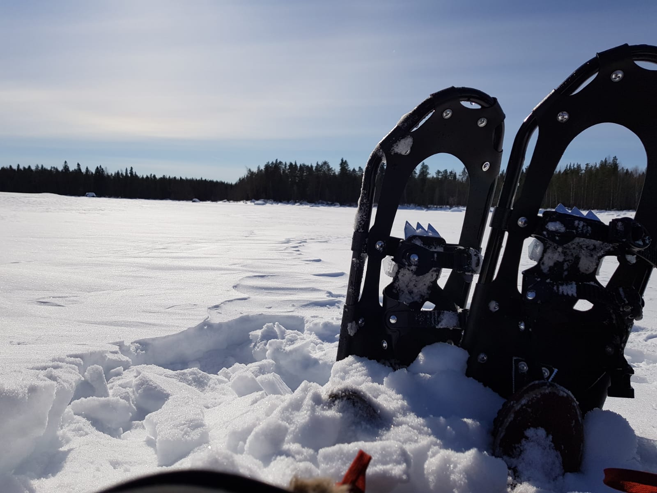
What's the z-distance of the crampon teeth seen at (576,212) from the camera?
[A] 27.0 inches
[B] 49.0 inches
A
